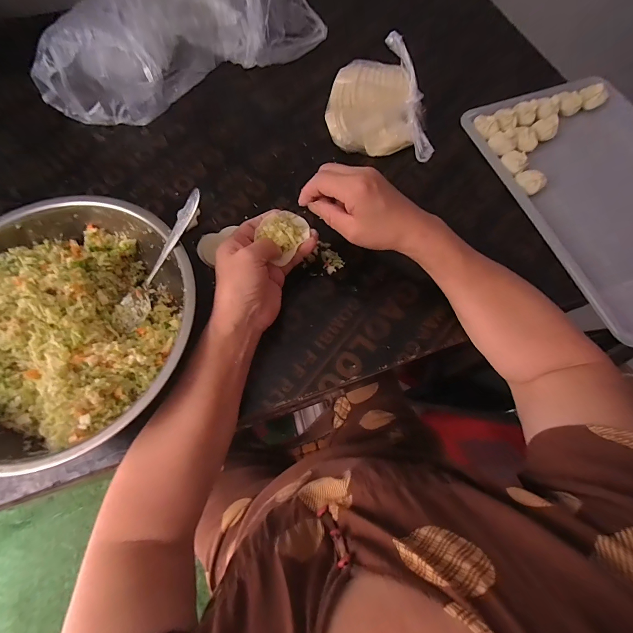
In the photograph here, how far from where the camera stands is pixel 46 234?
351 mm

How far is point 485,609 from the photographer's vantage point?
16.8cm

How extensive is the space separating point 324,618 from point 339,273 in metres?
0.304

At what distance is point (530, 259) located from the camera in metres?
0.383

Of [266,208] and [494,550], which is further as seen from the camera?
[266,208]

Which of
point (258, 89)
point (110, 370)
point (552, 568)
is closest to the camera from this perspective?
point (552, 568)

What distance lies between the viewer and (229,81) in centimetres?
47.5

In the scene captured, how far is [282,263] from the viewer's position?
343 mm

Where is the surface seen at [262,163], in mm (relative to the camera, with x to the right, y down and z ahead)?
(-75, -214, 447)

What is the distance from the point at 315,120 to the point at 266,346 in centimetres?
34.3

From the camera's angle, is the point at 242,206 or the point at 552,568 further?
the point at 242,206

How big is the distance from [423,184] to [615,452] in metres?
0.351

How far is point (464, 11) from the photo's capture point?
0.543 metres

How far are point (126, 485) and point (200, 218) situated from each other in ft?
1.000

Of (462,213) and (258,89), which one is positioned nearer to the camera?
(462,213)

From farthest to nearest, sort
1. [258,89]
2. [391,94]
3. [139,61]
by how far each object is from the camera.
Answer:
[258,89] > [391,94] > [139,61]

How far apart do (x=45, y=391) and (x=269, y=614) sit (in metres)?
0.255

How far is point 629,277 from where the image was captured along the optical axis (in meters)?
0.465

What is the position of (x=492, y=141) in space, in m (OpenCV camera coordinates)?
(0.237, -0.236, 0.432)

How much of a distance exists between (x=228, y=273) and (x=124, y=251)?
0.151m

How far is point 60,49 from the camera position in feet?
1.211

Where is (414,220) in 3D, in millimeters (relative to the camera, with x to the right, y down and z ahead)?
(95, -93, 311)

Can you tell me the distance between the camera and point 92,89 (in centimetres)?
41.9
